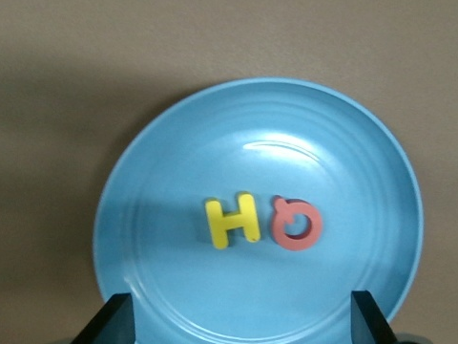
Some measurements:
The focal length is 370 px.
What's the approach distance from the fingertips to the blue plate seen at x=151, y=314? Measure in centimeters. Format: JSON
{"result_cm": 6}
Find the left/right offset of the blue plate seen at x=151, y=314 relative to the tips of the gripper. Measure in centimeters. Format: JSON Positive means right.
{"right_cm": -6}
